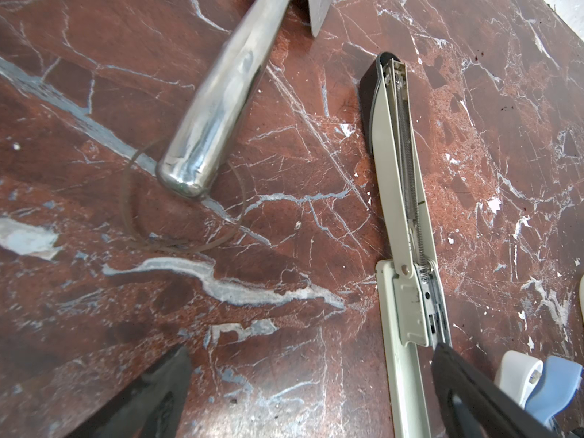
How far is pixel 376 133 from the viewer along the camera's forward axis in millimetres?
172

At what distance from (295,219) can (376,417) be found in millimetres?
125

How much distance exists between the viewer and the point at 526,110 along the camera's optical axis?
11.14 inches

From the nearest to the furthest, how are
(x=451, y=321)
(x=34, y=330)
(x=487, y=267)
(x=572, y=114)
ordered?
(x=34, y=330) < (x=451, y=321) < (x=487, y=267) < (x=572, y=114)

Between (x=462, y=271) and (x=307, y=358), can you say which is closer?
(x=307, y=358)

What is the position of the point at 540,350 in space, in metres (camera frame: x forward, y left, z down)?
(0.215, -0.236, 0.116)

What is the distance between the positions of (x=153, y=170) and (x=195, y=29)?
0.09 m

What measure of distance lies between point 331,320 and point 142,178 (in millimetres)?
127

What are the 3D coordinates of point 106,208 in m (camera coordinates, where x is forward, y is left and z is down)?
(0.122, 0.086, -0.004)

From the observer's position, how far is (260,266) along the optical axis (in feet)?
0.46

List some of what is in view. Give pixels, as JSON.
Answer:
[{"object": "thin brown band", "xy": [126, 203]}]

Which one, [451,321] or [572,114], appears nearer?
[451,321]

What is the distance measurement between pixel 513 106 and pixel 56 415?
0.44 m

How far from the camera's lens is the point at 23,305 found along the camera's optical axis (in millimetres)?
107

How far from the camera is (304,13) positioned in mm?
184

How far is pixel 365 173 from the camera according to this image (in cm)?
17.8

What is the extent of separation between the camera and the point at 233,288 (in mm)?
134

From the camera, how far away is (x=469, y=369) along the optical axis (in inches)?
2.82
